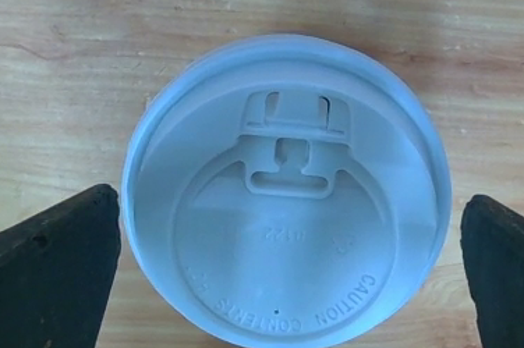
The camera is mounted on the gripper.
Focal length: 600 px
the white lid seen at <287, 174> physical width = 8 centimetres
distance from camera to the white lid seen at <287, 174> = 15 centimetres
